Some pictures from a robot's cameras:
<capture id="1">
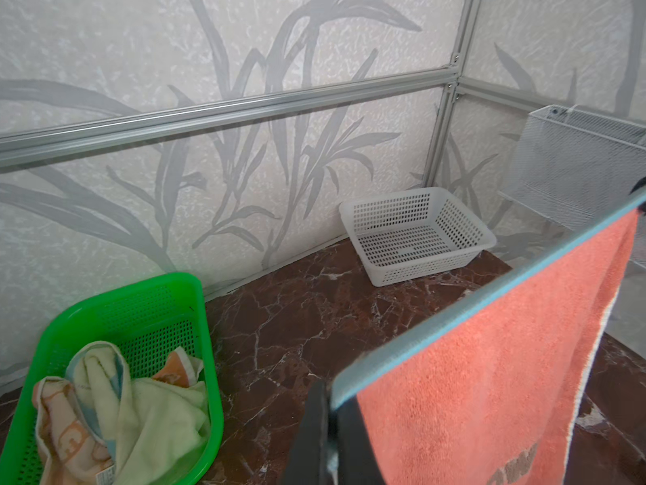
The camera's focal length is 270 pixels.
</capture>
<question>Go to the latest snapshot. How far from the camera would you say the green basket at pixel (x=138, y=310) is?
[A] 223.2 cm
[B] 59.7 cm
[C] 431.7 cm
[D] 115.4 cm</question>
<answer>B</answer>
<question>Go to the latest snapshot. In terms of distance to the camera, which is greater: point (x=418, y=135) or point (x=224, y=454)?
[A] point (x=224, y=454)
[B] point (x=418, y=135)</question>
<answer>B</answer>
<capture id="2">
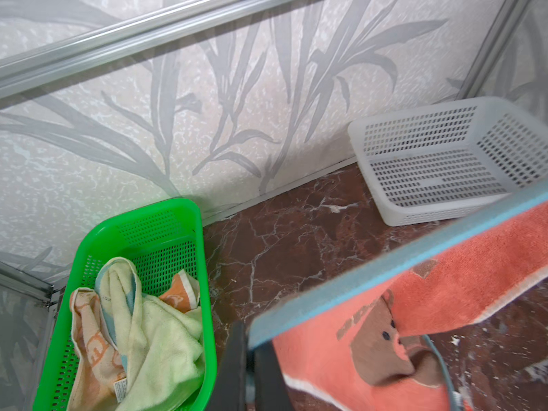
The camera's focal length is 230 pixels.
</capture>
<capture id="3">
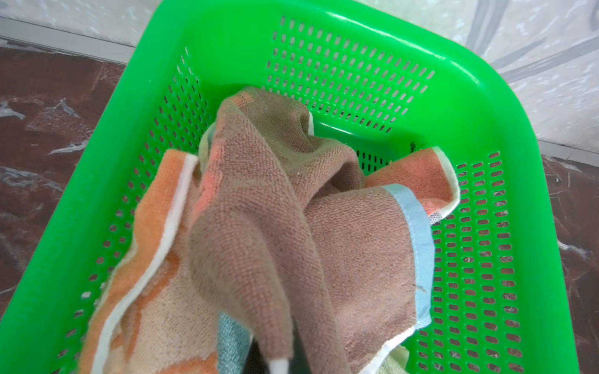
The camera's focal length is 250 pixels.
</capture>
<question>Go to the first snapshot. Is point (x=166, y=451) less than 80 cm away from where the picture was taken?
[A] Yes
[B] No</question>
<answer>A</answer>
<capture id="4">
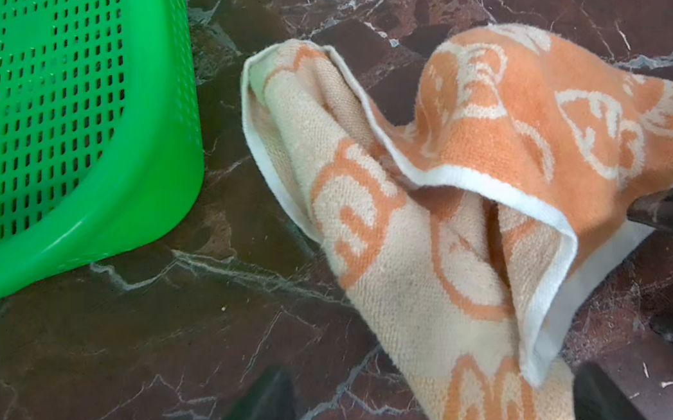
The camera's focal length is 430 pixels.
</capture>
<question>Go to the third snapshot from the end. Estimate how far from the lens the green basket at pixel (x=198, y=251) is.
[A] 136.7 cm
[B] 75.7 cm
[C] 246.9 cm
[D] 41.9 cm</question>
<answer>D</answer>
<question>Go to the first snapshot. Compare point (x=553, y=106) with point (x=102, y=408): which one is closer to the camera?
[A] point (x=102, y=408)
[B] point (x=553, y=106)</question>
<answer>A</answer>
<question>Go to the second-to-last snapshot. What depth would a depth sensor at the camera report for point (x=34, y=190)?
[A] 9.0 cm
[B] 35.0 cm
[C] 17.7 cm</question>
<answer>C</answer>
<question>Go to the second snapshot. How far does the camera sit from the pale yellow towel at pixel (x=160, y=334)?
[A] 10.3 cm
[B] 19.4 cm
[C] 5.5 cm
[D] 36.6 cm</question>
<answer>D</answer>
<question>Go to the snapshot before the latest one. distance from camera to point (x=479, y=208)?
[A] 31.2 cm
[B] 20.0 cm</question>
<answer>B</answer>
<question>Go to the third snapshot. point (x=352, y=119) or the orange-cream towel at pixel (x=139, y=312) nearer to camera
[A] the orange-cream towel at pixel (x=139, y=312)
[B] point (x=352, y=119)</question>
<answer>A</answer>
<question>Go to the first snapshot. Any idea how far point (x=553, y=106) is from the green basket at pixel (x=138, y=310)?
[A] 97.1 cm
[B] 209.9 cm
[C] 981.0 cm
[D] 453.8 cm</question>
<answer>A</answer>
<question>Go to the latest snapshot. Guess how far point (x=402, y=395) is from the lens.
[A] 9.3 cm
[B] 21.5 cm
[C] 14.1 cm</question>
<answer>B</answer>
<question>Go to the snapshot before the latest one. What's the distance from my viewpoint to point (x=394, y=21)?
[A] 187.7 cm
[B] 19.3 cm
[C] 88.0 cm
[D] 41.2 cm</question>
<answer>B</answer>
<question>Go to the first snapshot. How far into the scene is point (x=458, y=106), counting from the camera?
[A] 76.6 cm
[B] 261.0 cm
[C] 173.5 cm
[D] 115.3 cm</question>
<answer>A</answer>
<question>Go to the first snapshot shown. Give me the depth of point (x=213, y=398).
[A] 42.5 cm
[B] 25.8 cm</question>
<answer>A</answer>
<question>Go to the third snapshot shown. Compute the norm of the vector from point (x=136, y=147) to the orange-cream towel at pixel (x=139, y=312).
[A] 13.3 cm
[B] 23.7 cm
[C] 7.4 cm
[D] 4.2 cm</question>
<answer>C</answer>
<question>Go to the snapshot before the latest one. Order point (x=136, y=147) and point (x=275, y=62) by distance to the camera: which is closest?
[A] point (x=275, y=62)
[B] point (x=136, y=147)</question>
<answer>B</answer>
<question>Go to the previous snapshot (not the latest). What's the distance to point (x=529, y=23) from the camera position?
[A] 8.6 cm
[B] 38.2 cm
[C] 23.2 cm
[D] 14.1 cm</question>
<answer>C</answer>
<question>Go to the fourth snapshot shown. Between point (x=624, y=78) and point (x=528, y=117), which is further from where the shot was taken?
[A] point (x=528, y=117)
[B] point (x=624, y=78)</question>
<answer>B</answer>
